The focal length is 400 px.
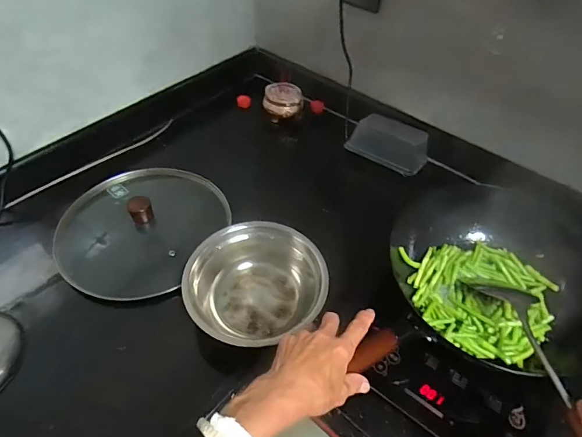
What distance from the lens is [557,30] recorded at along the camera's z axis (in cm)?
69.4

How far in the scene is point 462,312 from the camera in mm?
578

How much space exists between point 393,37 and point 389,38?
12 mm

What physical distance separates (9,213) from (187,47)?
1.657 ft

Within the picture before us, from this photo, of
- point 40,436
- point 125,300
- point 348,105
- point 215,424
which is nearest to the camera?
point 215,424

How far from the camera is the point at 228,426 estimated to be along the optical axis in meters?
0.316

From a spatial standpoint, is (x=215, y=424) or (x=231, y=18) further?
(x=231, y=18)

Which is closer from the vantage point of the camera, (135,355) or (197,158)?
(135,355)

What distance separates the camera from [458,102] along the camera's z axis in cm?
76.5

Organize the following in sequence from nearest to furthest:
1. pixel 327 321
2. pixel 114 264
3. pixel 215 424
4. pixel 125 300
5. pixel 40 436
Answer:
pixel 215 424, pixel 327 321, pixel 40 436, pixel 125 300, pixel 114 264

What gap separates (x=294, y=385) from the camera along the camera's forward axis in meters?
0.349

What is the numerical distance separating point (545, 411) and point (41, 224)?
905 mm

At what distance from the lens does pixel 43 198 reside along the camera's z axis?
798mm

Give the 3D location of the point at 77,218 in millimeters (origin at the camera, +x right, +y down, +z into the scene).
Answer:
(-405, 1, 764)

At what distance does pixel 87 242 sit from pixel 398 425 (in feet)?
2.076

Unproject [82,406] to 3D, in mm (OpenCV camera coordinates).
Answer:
(-278, 251, 536)

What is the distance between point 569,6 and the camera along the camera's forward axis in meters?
0.674

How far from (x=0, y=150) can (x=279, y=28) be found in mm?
648

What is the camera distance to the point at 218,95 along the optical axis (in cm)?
99.6

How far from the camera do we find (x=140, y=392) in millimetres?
579

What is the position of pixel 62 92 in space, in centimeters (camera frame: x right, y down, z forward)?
(-42.9, -23.6, 75.5)

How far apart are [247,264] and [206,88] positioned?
1.746ft

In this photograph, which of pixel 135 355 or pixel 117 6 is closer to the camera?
pixel 135 355
